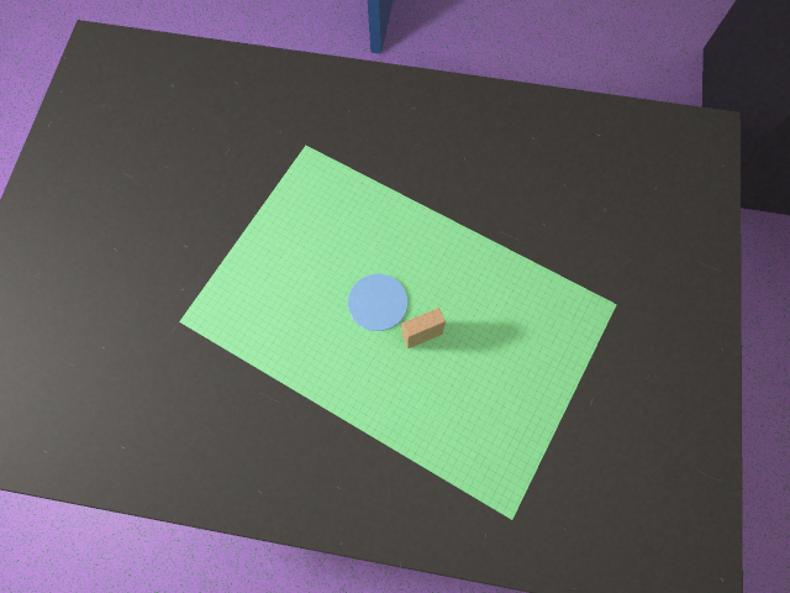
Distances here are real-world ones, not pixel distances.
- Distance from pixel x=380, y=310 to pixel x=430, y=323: 10.5cm
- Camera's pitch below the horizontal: 72 degrees
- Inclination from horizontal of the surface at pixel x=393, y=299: 0 degrees
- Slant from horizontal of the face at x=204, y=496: 0 degrees
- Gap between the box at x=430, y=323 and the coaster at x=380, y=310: 1.9cm
